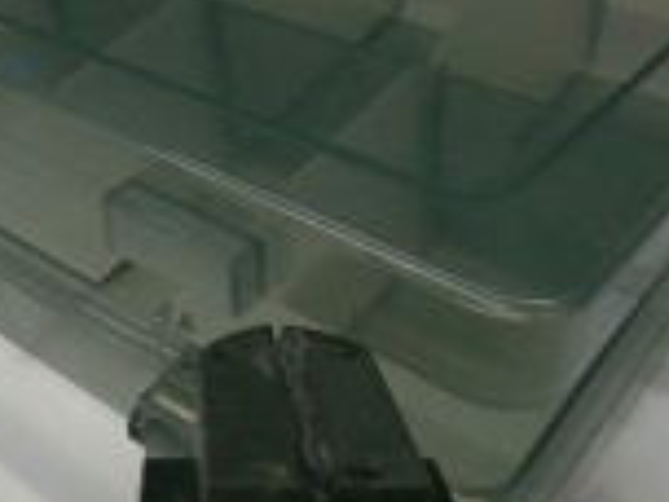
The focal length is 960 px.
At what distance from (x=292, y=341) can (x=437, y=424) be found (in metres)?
0.016

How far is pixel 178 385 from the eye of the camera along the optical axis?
0.117m

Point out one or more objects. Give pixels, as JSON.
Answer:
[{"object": "box", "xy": [301, 19]}]

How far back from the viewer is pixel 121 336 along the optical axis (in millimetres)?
128

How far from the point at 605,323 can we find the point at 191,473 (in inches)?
2.09

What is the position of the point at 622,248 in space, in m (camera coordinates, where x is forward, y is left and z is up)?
(0.114, -0.032, 0.000)

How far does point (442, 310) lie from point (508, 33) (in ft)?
0.300

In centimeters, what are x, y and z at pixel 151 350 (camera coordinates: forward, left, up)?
(12.3, 2.4, -1.3)

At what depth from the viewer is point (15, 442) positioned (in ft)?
0.532

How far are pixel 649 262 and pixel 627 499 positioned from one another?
0.161 ft

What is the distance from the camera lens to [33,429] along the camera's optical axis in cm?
16.4

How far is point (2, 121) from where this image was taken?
13.1 centimetres

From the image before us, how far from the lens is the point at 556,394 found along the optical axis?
0.097 meters

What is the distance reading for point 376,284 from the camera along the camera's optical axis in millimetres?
94

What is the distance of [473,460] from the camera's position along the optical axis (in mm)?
95
